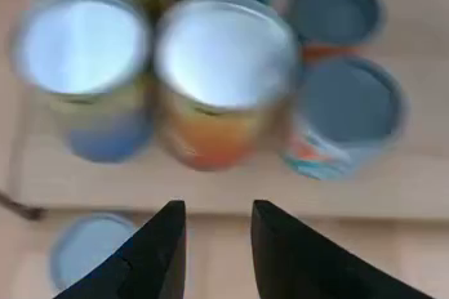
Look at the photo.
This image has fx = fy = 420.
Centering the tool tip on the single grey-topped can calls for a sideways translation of 7.4 cm left.
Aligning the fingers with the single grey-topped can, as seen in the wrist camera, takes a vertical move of 11.5 cm down.
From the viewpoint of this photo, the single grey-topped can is 28.8 cm away.
